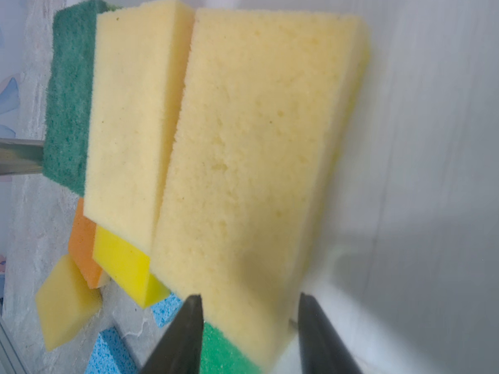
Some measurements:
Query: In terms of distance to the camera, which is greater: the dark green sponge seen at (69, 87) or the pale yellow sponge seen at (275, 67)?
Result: The dark green sponge
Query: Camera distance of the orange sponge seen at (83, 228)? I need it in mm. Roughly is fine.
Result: About 308mm
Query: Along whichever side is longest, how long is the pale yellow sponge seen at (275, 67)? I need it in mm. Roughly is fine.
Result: About 118mm
